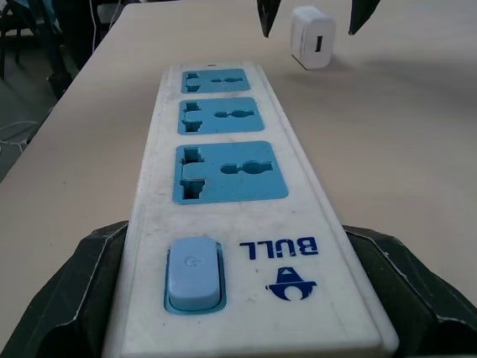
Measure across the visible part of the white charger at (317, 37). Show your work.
Physical size ≈ 3.9 cm
Edges: (290, 37), (334, 37)
Size in the image = 334 - 290 = 44 px
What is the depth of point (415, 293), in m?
0.061
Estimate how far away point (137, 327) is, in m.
0.063
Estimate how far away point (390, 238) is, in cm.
7.5
